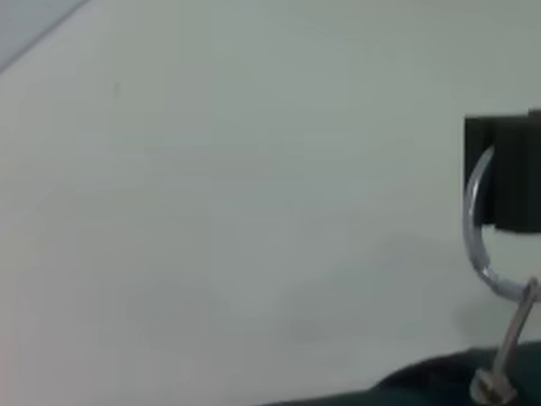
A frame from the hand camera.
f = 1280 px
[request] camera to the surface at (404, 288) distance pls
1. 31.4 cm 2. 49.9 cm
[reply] 2
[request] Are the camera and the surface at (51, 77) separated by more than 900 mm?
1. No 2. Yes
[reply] 1
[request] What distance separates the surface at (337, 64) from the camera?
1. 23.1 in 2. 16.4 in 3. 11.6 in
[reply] 1
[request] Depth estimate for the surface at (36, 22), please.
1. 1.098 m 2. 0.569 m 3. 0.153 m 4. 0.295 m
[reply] 2
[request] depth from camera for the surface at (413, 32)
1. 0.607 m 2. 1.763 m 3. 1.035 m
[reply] 1
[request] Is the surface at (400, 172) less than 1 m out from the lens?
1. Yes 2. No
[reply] 1
